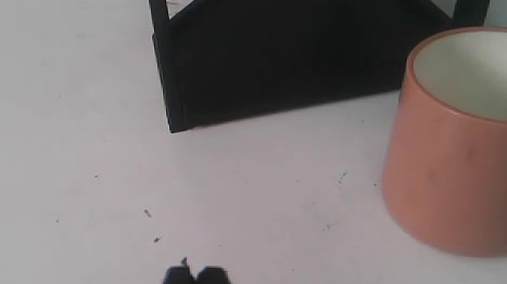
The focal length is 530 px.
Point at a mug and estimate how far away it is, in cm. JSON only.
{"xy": [465, 144], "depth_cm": 23.0}
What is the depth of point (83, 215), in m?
0.336
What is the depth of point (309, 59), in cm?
41.4
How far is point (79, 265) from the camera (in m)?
0.305
